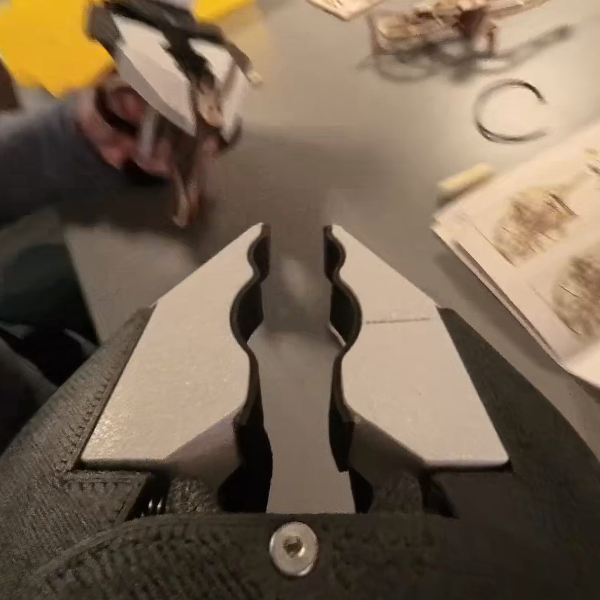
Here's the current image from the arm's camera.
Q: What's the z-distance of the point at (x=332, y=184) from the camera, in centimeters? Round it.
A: 25 centimeters
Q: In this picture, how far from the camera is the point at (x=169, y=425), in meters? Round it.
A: 0.07 meters
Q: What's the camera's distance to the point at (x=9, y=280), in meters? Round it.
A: 0.44 meters
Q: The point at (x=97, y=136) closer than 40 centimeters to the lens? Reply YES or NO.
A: YES
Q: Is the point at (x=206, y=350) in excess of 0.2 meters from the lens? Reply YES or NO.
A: NO
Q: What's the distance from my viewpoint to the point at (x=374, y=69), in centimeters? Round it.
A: 30 centimeters
